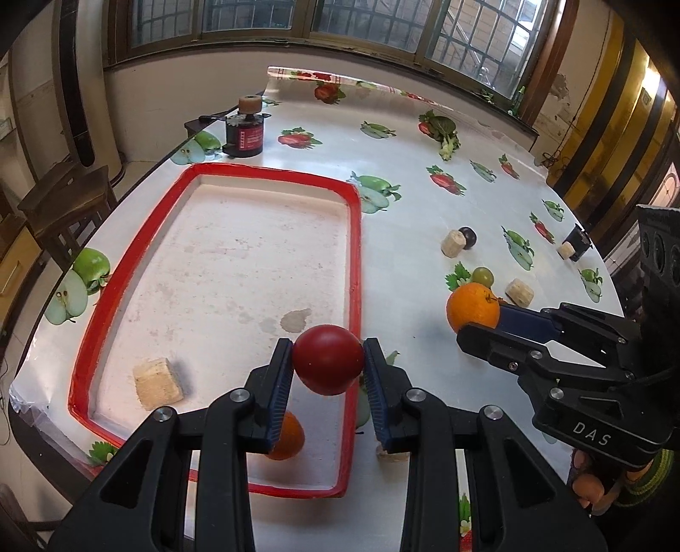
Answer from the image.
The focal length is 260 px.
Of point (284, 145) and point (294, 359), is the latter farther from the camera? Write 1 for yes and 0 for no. 0
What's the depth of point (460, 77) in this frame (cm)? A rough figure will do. 94cm
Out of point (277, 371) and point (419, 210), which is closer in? point (277, 371)
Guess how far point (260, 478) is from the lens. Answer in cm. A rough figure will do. 13cm
